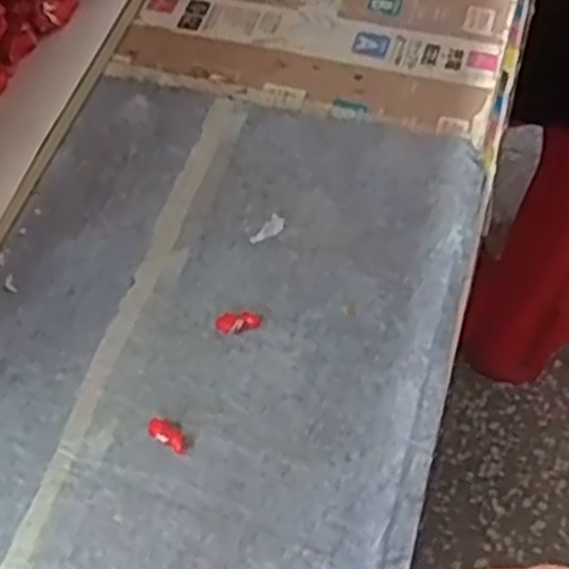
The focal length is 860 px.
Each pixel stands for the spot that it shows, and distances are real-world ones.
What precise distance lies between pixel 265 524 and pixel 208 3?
0.32 m

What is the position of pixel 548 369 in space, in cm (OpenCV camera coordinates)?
(35.7, 11.6, 117.8)

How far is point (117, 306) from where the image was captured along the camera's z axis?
388 millimetres

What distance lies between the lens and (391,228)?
1.371ft

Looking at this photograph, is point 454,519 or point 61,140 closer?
point 61,140

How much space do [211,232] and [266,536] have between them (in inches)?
6.03

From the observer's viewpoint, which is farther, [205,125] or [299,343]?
[205,125]

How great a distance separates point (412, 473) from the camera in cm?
34.9

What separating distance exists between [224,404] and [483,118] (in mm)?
215

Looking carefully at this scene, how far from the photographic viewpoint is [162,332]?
38.1 cm

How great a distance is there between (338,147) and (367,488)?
7.41 inches

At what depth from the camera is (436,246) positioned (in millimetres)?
410

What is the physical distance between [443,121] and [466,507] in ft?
2.40

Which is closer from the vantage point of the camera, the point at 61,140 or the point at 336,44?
the point at 61,140

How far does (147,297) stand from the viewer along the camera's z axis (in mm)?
391

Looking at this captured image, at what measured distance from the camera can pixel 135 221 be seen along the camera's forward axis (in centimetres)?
41.7

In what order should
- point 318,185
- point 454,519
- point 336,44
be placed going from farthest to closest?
1. point 454,519
2. point 336,44
3. point 318,185

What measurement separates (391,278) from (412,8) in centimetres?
20.2

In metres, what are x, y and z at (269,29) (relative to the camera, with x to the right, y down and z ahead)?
(-0.009, -0.147, 0.505)

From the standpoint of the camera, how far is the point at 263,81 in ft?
1.56

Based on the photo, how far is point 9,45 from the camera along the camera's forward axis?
45.7 centimetres

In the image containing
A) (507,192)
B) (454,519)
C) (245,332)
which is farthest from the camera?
(507,192)

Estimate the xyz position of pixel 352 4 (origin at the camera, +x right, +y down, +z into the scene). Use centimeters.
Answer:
(4.0, -16.5, 51.9)
